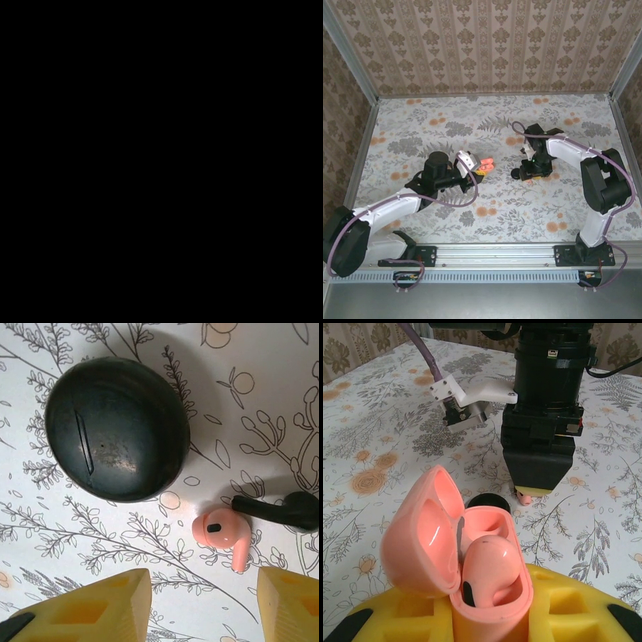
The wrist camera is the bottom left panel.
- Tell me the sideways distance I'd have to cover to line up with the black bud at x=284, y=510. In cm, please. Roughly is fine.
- Right by 3 cm.
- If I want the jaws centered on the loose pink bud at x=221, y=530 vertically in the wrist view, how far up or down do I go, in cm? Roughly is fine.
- Up by 1 cm.
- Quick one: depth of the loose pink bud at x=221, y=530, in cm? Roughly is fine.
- Roughly 10 cm.
